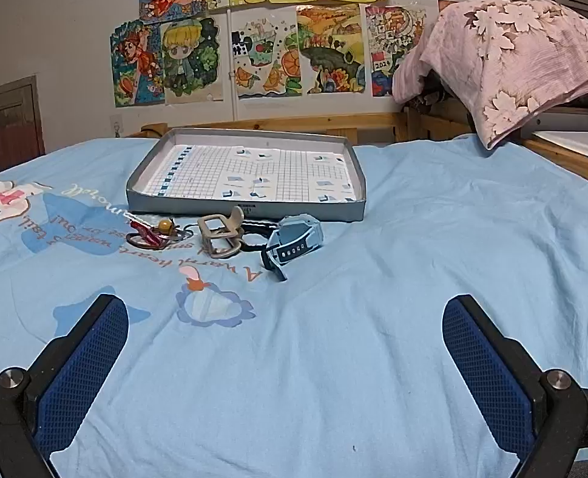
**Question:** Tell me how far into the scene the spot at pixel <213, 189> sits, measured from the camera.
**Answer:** 58.0 centimetres.

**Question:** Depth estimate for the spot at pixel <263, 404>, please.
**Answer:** 21.5 centimetres.

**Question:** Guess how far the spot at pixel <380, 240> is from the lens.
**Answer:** 38.8 centimetres.

